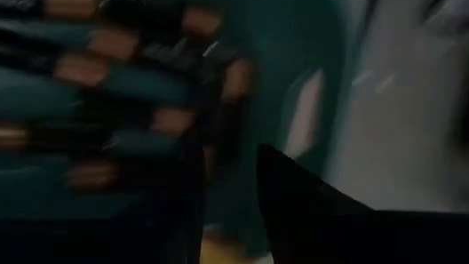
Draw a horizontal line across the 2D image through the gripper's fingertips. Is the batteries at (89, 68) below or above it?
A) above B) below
A

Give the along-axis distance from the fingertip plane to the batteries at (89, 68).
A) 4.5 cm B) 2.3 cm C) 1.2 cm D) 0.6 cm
B

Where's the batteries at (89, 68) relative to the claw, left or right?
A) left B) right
A

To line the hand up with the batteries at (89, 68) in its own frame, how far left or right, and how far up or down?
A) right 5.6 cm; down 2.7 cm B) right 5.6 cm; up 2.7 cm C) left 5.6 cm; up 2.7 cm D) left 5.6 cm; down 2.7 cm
C

